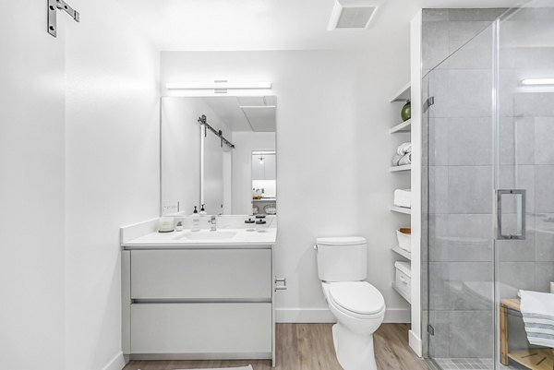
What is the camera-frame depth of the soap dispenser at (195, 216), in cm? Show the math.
Opposite edges: (196, 205), (195, 231)
Physical size across the view ≈ 21.8 cm
Apparent size = √((196 - 195)² + (231 - 205)²) = 26 px
Focal length ≈ 310 px
Distance = focal length × physical size / apparent size = 310 × 21.8 / 26 = 259.9 cm
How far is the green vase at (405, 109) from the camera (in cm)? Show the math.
Opposite edges: (407, 100), (407, 120)
Physical size across the view ≈ 15.6 cm
Apparent size = 120 - 100 = 20 px
Distance = focal length × physical size / apparent size = 310 × 15.6 / 20 = 241.8 cm
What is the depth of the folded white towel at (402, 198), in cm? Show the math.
Opposite edges: (402, 189), (402, 207)
Physical size across the view ≈ 14.2 cm
Apparent size = 207 - 189 = 18 px
Distance = focal length × physical size / apparent size = 310 × 14.2 / 18 = 244.6 cm
